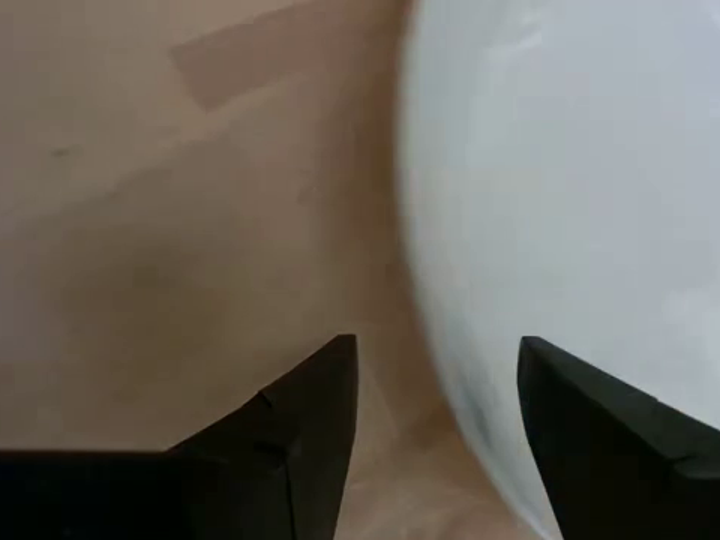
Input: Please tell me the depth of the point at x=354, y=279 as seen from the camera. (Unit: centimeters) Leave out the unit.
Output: 12.4
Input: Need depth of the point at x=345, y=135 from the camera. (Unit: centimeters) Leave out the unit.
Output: 12.5
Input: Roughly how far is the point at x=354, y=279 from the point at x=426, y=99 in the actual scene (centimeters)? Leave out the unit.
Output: 5.3
